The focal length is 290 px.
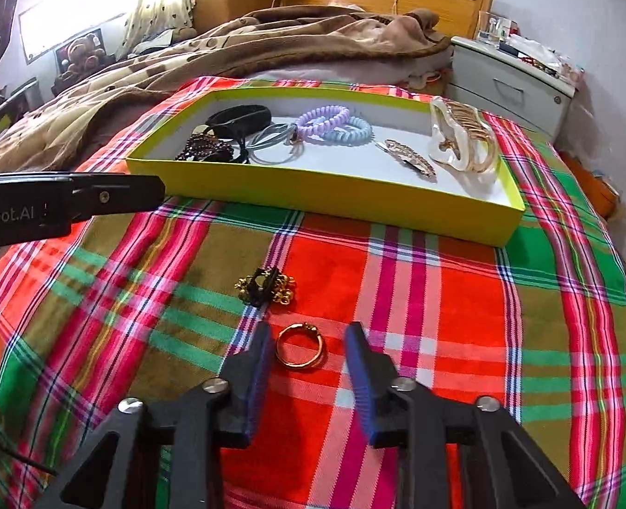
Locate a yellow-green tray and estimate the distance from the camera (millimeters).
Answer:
(318, 190), 159 millimeters

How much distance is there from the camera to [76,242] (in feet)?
0.54

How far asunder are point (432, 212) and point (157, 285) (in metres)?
0.16

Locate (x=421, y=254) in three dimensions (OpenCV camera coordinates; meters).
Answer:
(0.062, 0.000, 0.155)

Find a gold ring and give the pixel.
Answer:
(300, 350)

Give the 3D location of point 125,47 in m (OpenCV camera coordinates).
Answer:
(-1.455, -1.644, 1.413)

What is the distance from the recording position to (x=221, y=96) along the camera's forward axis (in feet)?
0.88

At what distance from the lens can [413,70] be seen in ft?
2.16

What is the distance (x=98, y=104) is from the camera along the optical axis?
0.50 metres

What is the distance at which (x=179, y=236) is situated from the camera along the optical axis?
0.16 metres

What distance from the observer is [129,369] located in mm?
110

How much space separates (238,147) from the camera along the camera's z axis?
0.751 ft

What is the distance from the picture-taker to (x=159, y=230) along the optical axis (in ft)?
0.55

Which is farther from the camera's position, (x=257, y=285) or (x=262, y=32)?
(x=262, y=32)

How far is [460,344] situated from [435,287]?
0.03m

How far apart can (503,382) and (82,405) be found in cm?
21.1

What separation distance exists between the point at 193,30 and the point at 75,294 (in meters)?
2.55

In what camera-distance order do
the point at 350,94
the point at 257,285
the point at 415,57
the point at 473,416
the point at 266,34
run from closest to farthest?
the point at 473,416 < the point at 257,285 < the point at 350,94 < the point at 415,57 < the point at 266,34

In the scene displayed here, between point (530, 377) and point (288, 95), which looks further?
point (288, 95)
